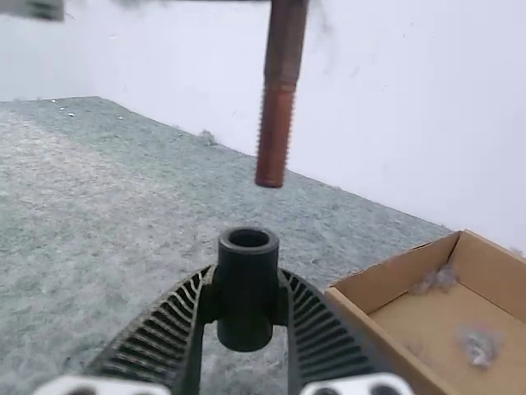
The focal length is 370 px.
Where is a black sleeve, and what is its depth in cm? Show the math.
Pixel: (247, 284)
Opposite edges: (246, 226), (246, 351)
Size in the image = 351 - 226 = 125 px
Physical size: about 4.0 cm
Depth = focal length * physical size / size in the image = 370 * 4.0 / 125 = 11.8 cm
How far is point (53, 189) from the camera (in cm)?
31.6
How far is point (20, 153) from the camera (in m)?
0.37
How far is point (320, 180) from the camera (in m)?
0.41
